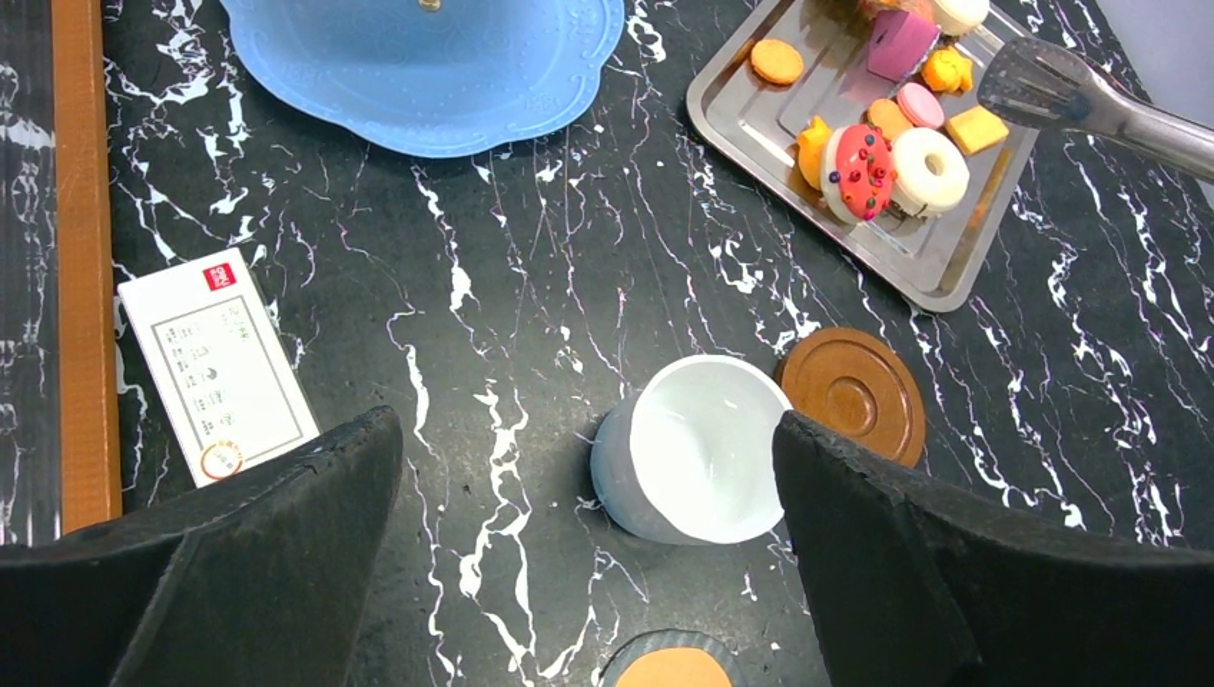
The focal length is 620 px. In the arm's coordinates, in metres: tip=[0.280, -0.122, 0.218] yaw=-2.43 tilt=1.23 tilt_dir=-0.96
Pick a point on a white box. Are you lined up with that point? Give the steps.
White box: pixel (225, 379)
Going straight down, the gripper lands at: (488, 503)
Offset right in the image: about -0.129 m
Offset up in the image: about 0.048 m
Image right, in the arm's axes = (cos(yaw), sin(yaw)) = (cos(-2.43), sin(-2.43)) = (-0.757, -0.653)
Image up, in the arm's axes = (-sin(yaw), cos(yaw)) = (0.653, -0.757)
Move = offset right * image right + offset up * image up = -0.129 * (-0.757, -0.653) + 0.048 * (0.653, -0.757) = (0.129, 0.048) m
Goal = tip + move = (0.280, -0.122) + (0.129, 0.048) = (0.409, -0.074) m
Length of the move = sqrt(0.129^2 + 0.048^2) = 0.138 m
Lined up (within 0.02 m)? 0.138 >= 0.02, so no
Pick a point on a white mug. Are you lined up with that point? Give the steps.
White mug: pixel (680, 454)
Going straight down, the gripper lands at: (488, 503)
Offset right in the image: about 0.093 m
Offset up in the image: about 0.023 m
Image right, in the arm's axes = (cos(yaw), sin(yaw)) = (cos(-2.43), sin(-2.43)) = (-0.757, -0.653)
Image up, in the arm's axes = (-sin(yaw), cos(yaw)) = (0.653, -0.757)
Move = offset right * image right + offset up * image up = 0.093 * (-0.757, -0.653) + 0.023 * (0.653, -0.757) = (-0.055, -0.078) m
Goal = tip + move = (0.280, -0.122) + (-0.055, -0.078) = (0.225, -0.200) m
Length of the move = sqrt((-0.055)^2 + (-0.078)^2) = 0.095 m
Lined up (within 0.02 m)? 0.095 >= 0.02, so no
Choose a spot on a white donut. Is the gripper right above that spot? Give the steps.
White donut: pixel (929, 161)
Going straight down, the gripper lands at: (488, 503)
Offset right in the image: about 0.315 m
Offset up in the image: about 0.259 m
Image right, in the arm's axes = (cos(yaw), sin(yaw)) = (cos(-2.43), sin(-2.43)) = (-0.757, -0.653)
Image up, in the arm's axes = (-sin(yaw), cos(yaw)) = (0.653, -0.757)
Move = offset right * image right + offset up * image up = 0.315 * (-0.757, -0.653) + 0.259 * (0.653, -0.757) = (-0.069, -0.402) m
Goal = tip + move = (0.280, -0.122) + (-0.069, -0.402) = (0.211, -0.524) m
Length of the move = sqrt((-0.069)^2 + (-0.402)^2) = 0.408 m
Lined up (within 0.02 m)? 0.408 >= 0.02, so no
